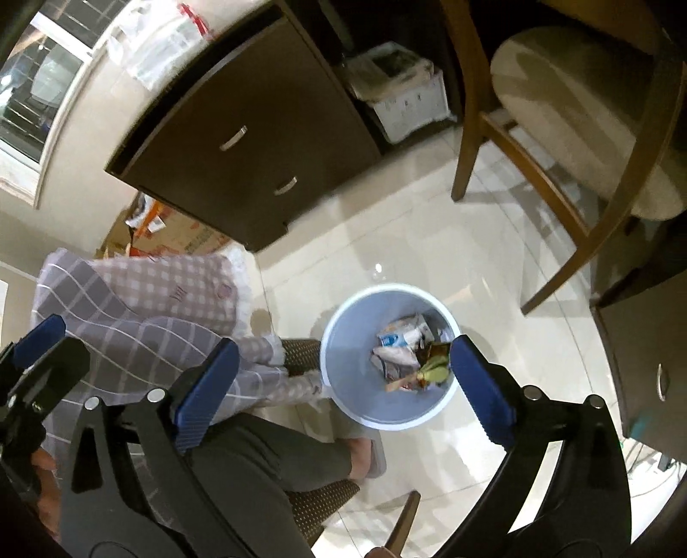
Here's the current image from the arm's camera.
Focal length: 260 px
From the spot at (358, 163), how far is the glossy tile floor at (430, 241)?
12.5 inches
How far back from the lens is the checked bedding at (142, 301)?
11.2 inches
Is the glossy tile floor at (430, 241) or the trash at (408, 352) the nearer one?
the trash
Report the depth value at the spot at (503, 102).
11.8 inches
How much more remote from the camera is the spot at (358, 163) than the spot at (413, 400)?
10.1 inches
